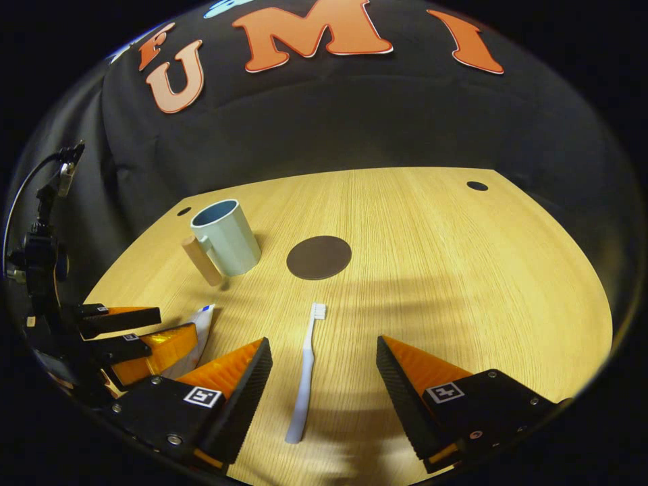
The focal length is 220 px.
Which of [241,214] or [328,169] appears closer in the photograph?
[241,214]

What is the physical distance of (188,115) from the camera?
19.03 inches

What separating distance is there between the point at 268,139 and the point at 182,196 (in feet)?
1.60

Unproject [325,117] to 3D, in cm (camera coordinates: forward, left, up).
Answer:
(47.6, -0.5, 37.4)

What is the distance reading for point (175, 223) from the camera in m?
0.54

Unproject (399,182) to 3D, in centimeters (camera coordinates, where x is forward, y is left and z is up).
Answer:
(46.5, -17.6, 16.1)

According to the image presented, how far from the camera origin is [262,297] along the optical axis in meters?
0.26

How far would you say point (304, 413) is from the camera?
127 mm

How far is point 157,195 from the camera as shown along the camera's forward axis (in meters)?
0.71

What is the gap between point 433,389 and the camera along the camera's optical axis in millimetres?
64

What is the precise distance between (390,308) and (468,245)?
166 mm

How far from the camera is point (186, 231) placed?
47.4 cm

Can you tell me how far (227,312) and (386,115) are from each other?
58.3cm

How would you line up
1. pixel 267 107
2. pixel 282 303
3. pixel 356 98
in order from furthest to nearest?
pixel 267 107
pixel 356 98
pixel 282 303

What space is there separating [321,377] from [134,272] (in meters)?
0.51

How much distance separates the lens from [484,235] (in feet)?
0.89

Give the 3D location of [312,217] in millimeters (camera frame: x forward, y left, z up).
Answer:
(399, 22, 54)

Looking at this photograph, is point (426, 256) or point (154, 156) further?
point (154, 156)

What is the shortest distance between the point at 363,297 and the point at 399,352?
0.399 ft

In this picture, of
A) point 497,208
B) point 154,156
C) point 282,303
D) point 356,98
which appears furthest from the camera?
point 154,156

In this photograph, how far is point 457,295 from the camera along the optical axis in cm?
20.3

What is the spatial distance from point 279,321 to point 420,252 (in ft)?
0.68

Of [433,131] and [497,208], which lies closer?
[497,208]
